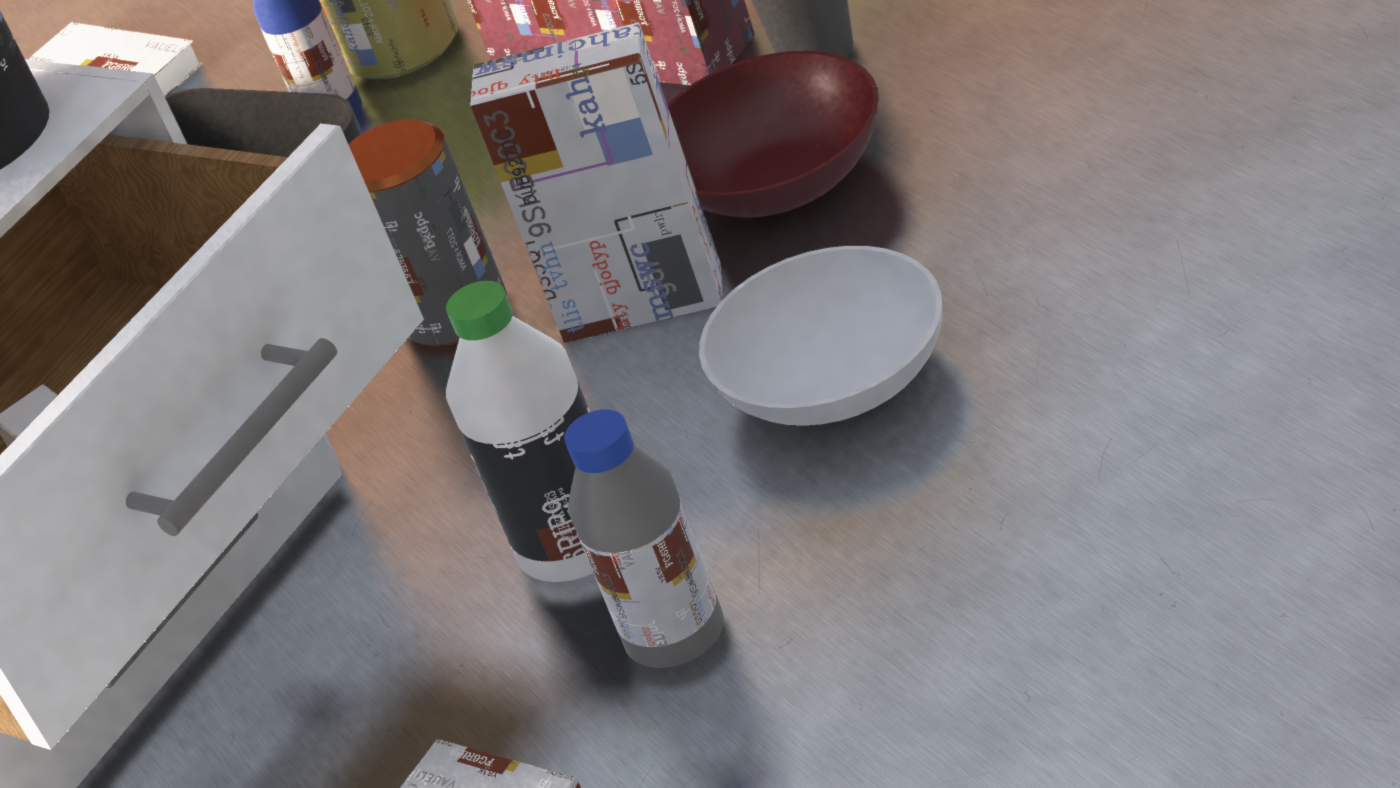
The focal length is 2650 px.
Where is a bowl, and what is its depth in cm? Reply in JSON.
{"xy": [823, 334], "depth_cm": 146.0}
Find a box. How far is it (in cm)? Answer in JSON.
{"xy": [598, 182], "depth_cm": 145.5}
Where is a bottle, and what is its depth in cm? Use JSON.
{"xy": [640, 544], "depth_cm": 124.9}
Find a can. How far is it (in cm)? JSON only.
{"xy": [425, 218], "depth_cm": 149.7}
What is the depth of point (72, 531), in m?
1.15
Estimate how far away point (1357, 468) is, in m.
1.27
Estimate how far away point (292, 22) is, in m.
1.73
